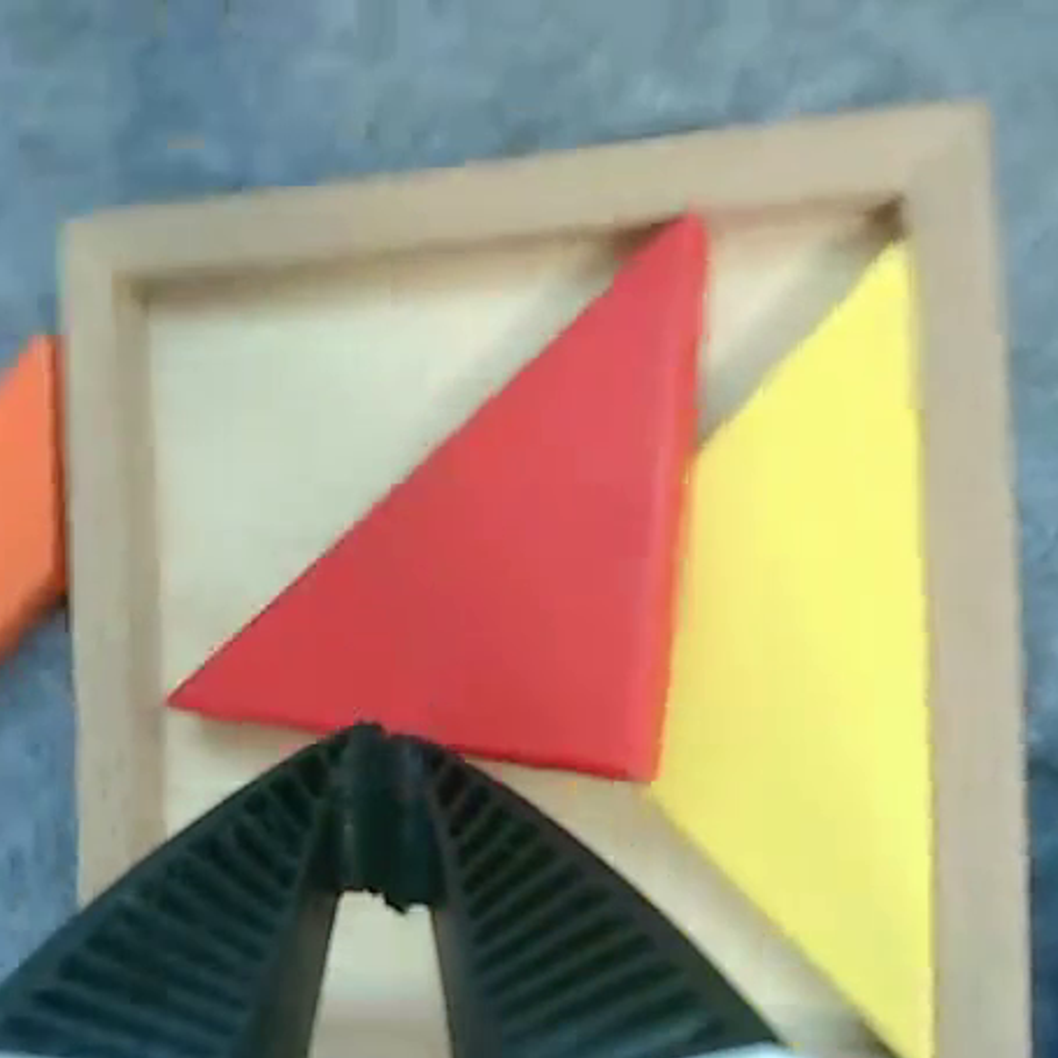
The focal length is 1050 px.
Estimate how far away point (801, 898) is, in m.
0.127
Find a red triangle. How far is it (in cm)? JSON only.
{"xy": [501, 584], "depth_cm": 13.2}
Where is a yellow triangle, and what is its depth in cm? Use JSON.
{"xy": [801, 696], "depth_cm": 12.8}
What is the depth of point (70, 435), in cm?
15.0
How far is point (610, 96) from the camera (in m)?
0.140
